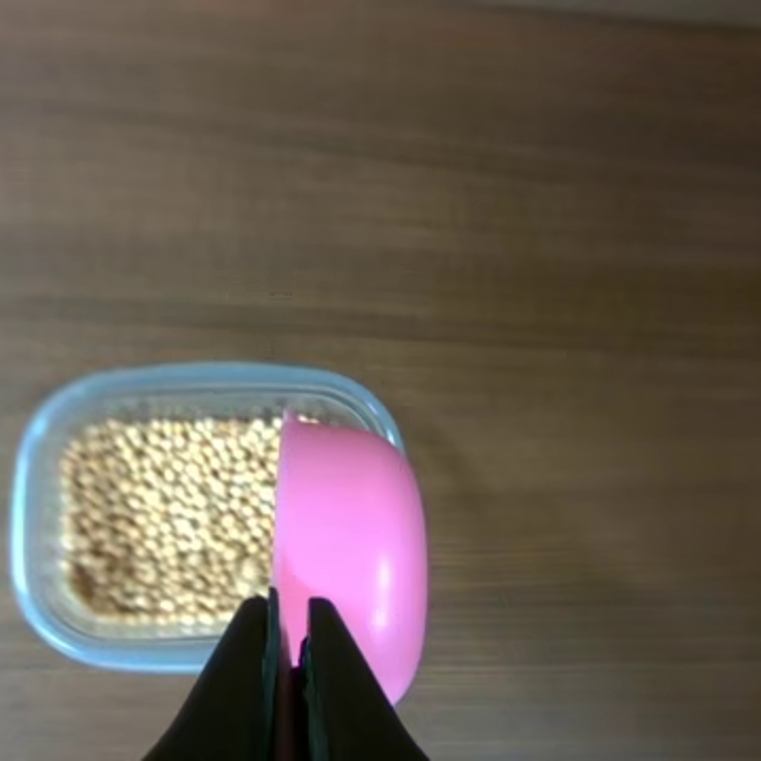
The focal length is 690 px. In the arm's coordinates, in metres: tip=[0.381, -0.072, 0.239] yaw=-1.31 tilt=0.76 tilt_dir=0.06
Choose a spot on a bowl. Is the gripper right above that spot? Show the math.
Bowl: at (199, 390)
Going straight down, the gripper lands at: (195, 612)
Error right in the picture ≈ -0.005 m
Error up in the picture ≈ 0.091 m
Picture right, in the arm's axes = (cos(yaw), sin(yaw)) = (cos(-1.31), sin(-1.31)) = (0.258, -0.966)
Picture up, in the arm's axes = (-sin(yaw), cos(yaw)) = (0.966, 0.258)
Move = error right × picture right + error up × picture up = -0.005 × (0.258, -0.966) + 0.091 × (0.966, 0.258) = (0.087, 0.028) m
Target = tip + move = (0.381, -0.072) + (0.087, 0.028) = (0.468, -0.044) m
Length of the move = √(0.087² + 0.028²) = 0.091 m
Lined up (within 0.02 m)? 0.091 ≥ 0.02, so no
